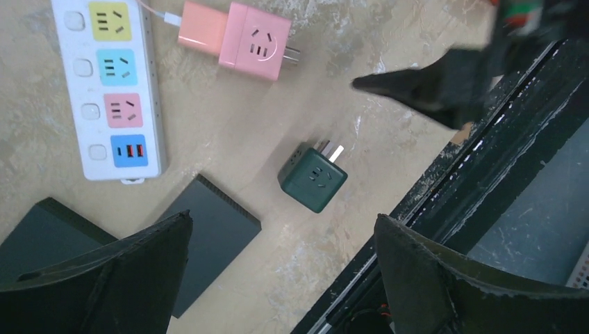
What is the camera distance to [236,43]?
28.0 centimetres

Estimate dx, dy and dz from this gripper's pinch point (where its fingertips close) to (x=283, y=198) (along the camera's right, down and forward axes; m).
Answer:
(-0.013, 0.013, 0.238)

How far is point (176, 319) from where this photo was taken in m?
0.401

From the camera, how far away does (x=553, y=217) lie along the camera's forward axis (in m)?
0.465

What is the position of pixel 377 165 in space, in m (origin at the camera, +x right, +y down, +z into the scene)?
(0.104, -0.006, 0.397)

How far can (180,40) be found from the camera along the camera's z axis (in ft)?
0.929

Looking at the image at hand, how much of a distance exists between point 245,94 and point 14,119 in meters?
0.246

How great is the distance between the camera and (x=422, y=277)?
0.091m

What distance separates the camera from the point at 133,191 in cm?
35.3

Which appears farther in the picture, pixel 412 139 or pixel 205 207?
pixel 412 139

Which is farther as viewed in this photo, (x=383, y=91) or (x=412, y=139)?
(x=412, y=139)

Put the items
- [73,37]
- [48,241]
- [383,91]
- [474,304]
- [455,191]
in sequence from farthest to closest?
[455,191]
[48,241]
[73,37]
[383,91]
[474,304]

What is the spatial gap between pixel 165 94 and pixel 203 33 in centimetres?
9.2

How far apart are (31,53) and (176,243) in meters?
0.325

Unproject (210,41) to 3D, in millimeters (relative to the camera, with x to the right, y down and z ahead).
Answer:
(-85, -123, 285)

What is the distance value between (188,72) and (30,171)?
20.9cm

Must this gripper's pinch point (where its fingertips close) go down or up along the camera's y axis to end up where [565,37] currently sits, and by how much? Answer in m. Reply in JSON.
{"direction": "up", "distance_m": 0.081}

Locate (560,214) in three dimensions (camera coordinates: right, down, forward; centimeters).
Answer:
(41.4, 7.1, 46.7)

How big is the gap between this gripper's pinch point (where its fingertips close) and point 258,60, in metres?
0.191

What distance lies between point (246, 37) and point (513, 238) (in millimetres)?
485

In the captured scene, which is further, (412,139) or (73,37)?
(412,139)

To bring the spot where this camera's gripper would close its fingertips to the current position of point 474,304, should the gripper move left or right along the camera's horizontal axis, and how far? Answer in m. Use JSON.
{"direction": "right", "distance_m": 0.047}

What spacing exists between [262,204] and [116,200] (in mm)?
173

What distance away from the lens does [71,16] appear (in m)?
0.277

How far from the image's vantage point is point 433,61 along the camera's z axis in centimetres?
37.6

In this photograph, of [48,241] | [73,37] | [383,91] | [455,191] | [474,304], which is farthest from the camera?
[455,191]

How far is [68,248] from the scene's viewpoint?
331mm
